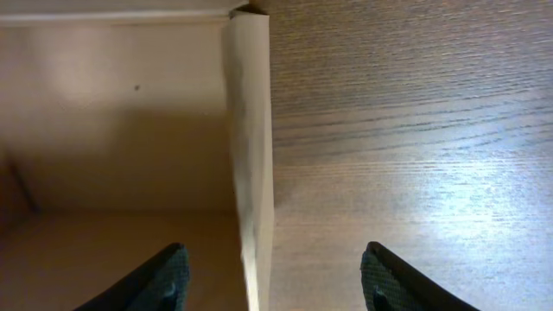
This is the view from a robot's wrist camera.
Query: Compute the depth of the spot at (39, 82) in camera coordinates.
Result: 17.5 cm.
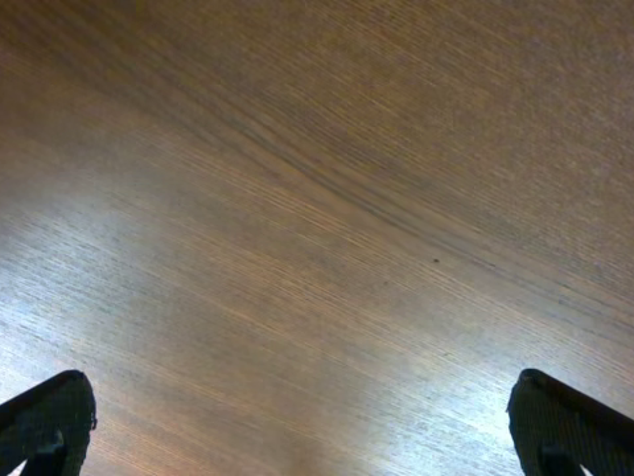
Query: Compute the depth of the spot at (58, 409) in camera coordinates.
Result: 8.1 cm.
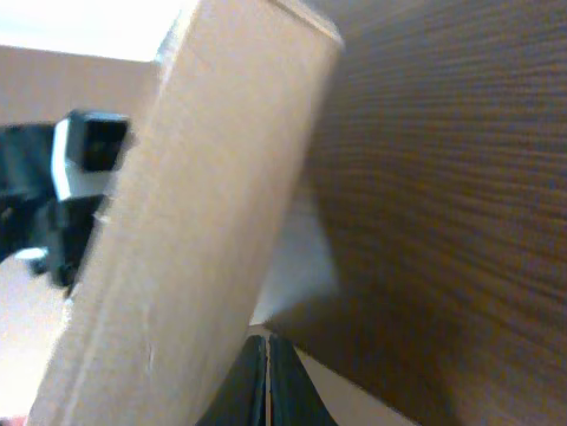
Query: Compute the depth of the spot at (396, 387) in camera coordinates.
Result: 16.0 cm.
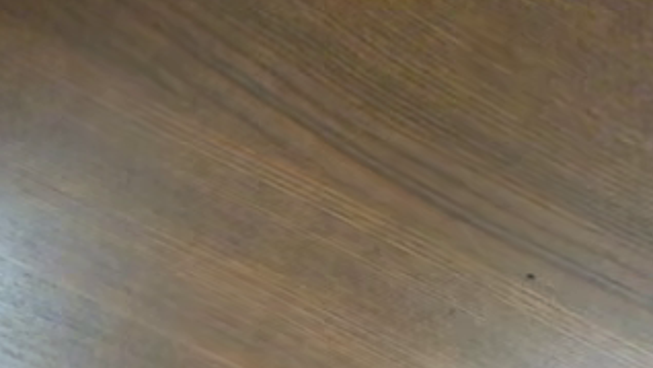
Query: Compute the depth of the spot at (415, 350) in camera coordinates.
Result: 28.5 cm.
